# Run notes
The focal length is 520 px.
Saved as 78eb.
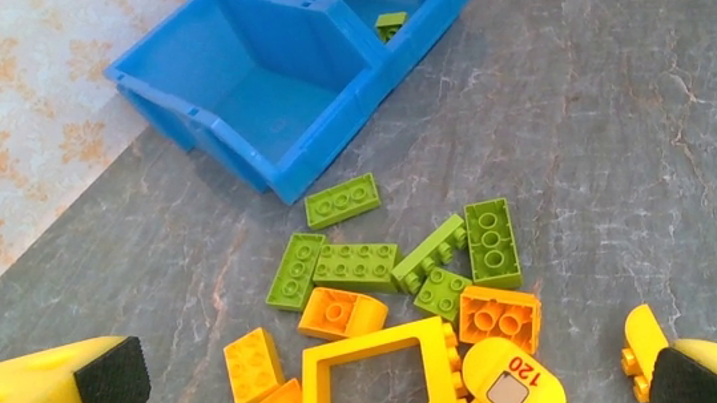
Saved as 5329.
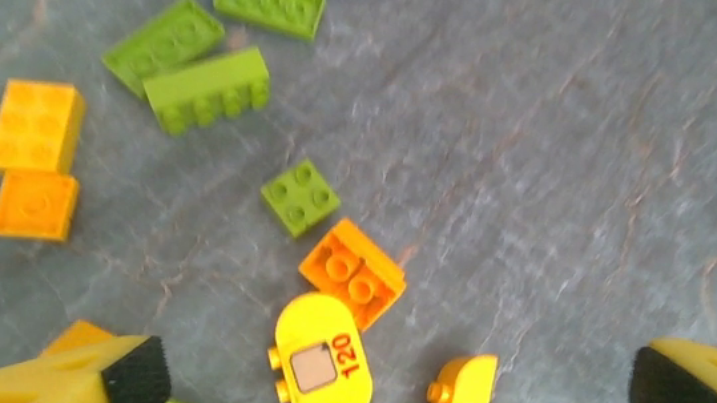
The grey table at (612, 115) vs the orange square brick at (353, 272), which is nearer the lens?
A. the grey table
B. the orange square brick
B.

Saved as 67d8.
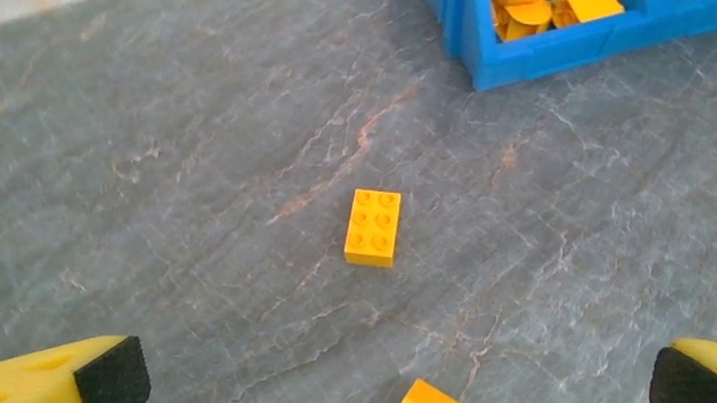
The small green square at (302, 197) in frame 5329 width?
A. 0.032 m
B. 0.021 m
A.

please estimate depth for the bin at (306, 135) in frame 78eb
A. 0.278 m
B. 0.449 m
B.

